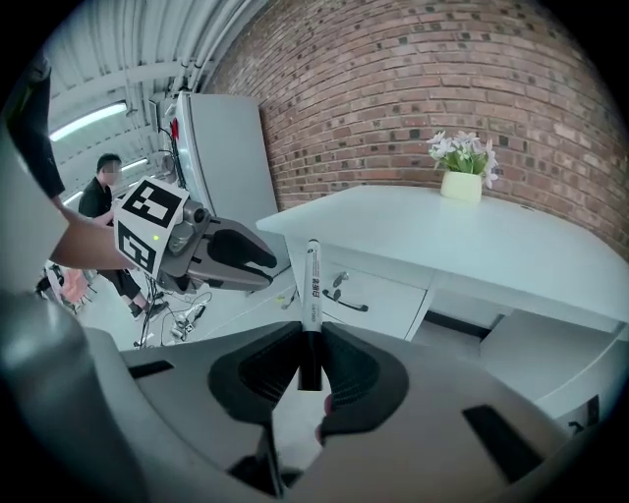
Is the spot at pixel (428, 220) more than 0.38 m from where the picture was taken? No
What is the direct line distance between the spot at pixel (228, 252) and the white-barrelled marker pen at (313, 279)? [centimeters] Approx. 15.1 cm
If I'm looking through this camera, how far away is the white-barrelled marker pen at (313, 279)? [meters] Approx. 0.126 m
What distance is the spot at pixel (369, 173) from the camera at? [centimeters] Approx. 69.8 cm
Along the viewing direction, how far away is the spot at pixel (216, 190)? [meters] Approx. 0.823 m
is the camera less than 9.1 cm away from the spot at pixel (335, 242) No
